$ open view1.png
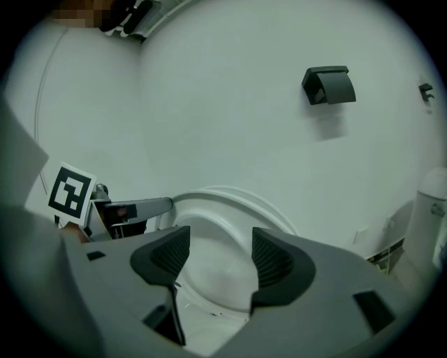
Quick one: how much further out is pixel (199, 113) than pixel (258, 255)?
~40.3 centimetres.
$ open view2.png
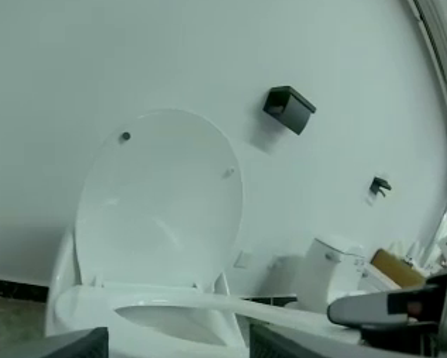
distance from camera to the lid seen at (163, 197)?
~43.1 centimetres.
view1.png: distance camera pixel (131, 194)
~58.6 centimetres.
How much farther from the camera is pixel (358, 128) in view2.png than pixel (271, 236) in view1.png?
115.6 centimetres.
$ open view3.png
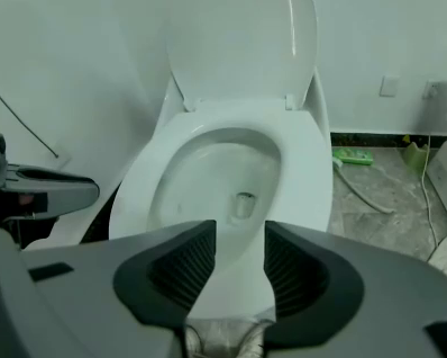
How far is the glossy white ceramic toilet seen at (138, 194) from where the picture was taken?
~31.2 centimetres.
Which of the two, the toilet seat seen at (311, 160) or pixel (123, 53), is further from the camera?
Pixel (123, 53).
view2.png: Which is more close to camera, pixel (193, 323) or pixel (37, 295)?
Pixel (193, 323).
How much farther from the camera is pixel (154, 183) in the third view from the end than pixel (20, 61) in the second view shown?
32.9 centimetres.
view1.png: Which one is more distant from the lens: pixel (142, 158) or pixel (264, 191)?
Pixel (142, 158).
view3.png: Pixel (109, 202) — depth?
~76.9 centimetres.
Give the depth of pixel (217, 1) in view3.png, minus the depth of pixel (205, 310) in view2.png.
-16.3 centimetres.
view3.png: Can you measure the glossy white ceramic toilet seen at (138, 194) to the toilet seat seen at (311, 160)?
~31.2 centimetres.
